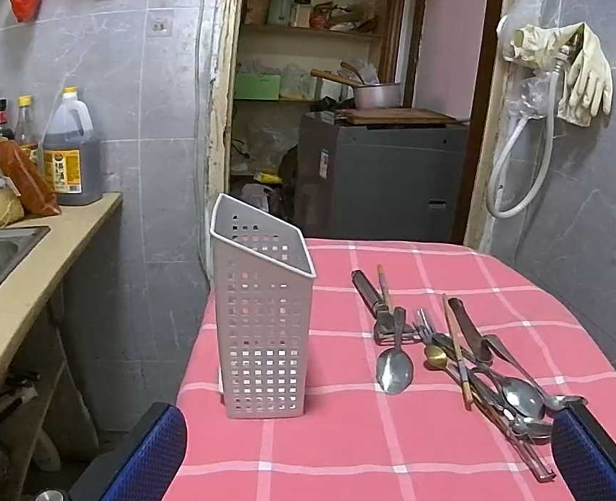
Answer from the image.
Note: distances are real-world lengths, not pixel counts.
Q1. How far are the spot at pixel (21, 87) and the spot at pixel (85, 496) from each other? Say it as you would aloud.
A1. forty-two inches

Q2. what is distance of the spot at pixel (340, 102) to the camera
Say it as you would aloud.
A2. eighty-one inches

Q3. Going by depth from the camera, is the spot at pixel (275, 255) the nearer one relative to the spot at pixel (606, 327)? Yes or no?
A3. yes

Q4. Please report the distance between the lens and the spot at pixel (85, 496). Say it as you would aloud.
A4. three inches

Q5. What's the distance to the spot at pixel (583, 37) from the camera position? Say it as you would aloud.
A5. thirty inches

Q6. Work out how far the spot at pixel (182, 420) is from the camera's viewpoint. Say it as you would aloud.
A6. four inches

